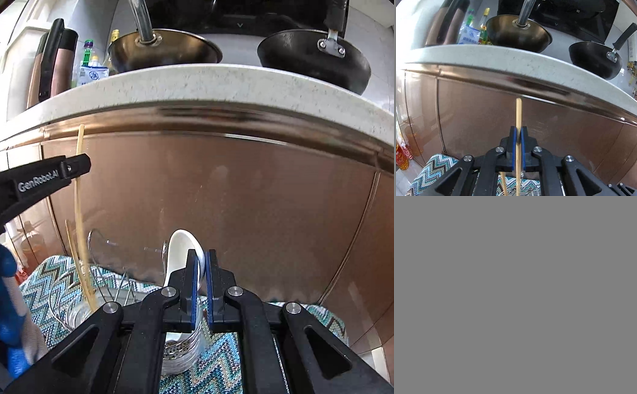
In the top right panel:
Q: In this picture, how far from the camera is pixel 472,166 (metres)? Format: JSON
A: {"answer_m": 0.060}
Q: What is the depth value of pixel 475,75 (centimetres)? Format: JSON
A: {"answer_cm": 19.3}
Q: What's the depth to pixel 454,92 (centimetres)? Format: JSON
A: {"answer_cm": 20.8}
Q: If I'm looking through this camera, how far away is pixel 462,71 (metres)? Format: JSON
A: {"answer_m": 0.194}
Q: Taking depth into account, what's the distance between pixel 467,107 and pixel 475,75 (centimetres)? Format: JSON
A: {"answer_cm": 7.5}
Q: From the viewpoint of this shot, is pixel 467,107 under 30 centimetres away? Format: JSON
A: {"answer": true}
